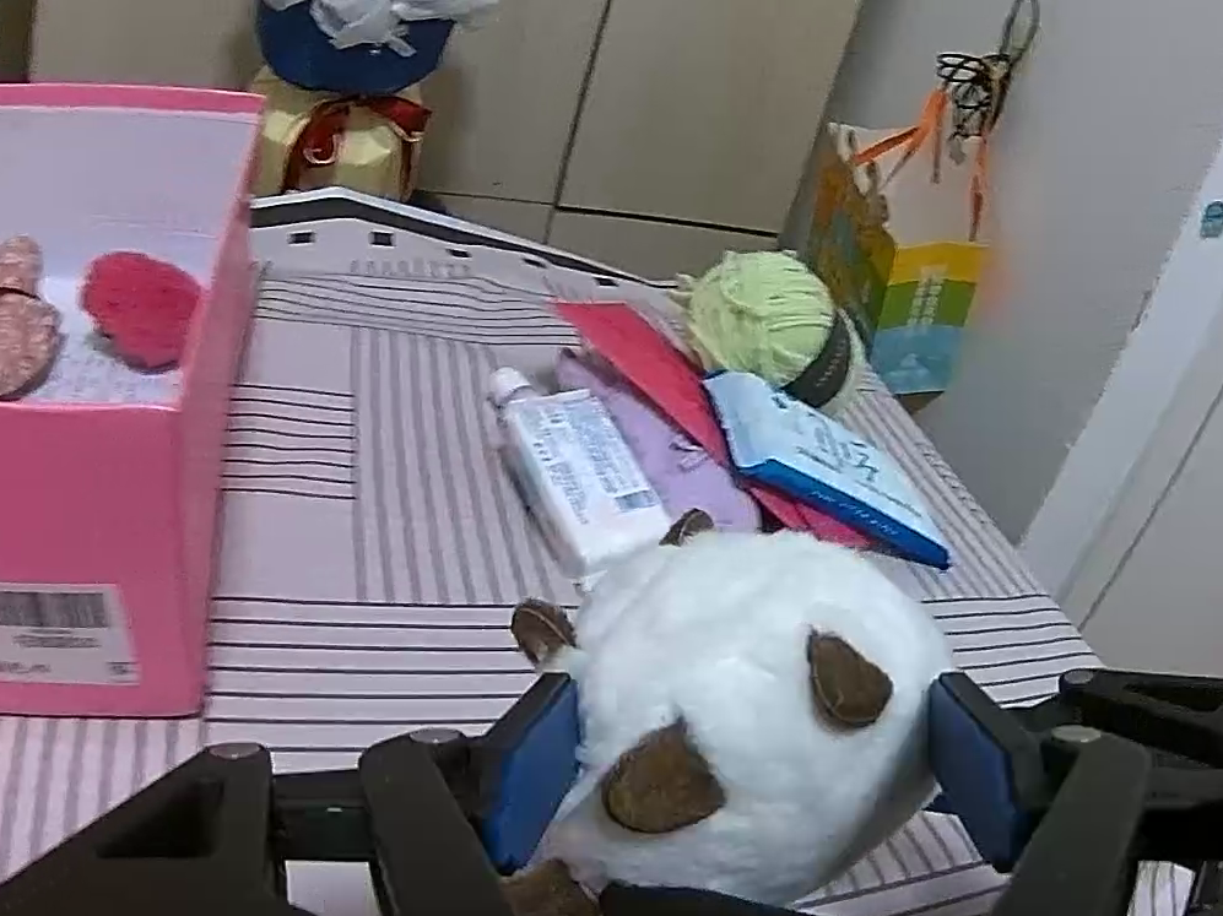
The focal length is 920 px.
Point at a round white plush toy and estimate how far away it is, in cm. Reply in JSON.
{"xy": [753, 683], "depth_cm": 14.6}
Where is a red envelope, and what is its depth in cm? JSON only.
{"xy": [617, 334], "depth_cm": 42.8}
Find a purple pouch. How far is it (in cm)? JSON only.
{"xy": [672, 461], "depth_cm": 38.9}
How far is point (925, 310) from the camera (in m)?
0.91
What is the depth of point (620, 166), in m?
1.16
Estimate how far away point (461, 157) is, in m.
1.06
